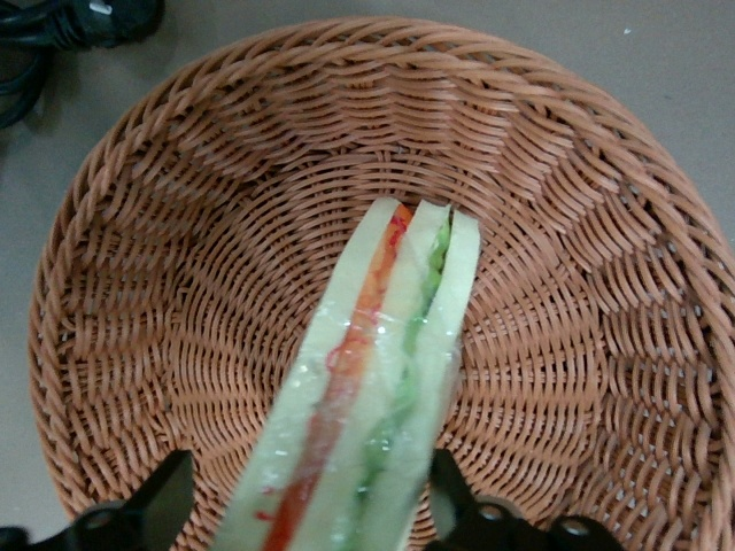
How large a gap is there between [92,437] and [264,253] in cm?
12.0

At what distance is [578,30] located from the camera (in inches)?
7.56

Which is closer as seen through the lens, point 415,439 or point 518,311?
point 415,439

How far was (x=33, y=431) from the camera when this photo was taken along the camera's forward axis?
27.2 cm

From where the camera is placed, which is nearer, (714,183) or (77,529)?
(77,529)

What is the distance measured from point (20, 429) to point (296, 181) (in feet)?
0.780

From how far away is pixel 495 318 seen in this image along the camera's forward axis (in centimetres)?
20.3

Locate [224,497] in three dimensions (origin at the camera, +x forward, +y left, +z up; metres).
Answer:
(0.234, 0.077, -0.115)

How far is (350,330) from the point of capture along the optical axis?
15.2cm

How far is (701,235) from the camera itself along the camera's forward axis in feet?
0.483

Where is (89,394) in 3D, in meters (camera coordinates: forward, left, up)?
(0.207, 0.132, -0.053)

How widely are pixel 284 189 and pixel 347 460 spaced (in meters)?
0.128

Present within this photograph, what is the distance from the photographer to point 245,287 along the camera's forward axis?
8.60 inches

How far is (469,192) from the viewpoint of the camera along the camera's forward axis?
19.7 cm

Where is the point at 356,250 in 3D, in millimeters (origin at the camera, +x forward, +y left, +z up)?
(172, 5, 12)

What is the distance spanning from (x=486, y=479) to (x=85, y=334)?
0.198 m

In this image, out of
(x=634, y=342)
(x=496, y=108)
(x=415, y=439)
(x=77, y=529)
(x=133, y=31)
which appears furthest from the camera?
(x=133, y=31)

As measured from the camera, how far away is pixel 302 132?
0.635ft

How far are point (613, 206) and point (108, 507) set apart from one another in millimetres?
183

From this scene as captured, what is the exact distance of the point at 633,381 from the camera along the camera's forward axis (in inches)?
7.32

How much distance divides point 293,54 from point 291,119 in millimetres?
32

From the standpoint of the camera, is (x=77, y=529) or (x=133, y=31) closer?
(x=77, y=529)

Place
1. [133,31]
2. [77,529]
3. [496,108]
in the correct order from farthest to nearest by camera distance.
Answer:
[133,31]
[496,108]
[77,529]
